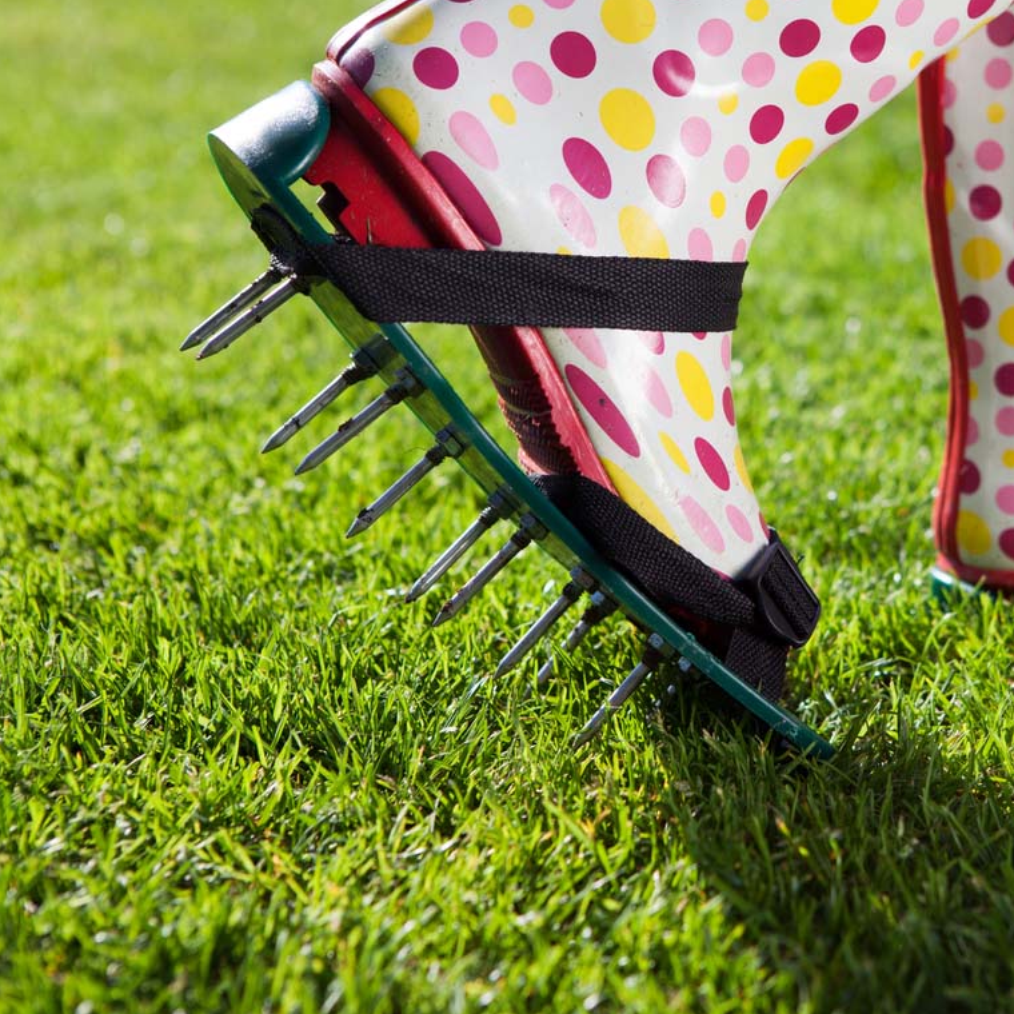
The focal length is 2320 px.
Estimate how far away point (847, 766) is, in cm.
82.3
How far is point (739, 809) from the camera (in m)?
0.790
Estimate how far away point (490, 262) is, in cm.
75.5
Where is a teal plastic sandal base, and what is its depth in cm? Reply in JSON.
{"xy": [439, 408], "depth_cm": 75.5}
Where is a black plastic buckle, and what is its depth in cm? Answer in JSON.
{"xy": [781, 594], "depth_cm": 83.7}
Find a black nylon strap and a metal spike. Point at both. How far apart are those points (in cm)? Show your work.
Black nylon strap: at (518, 286), depth ≈ 76.0 cm
Metal spike: at (330, 394), depth ≈ 78.1 cm
Gap in the image plane ≈ 7.5 cm
Depth gap = 78.1 - 76.0 = 2.1 cm
Total distance = √(gap in the image plane² + depth gap²) = √(7.5² + 2.1²) = 7.8 cm
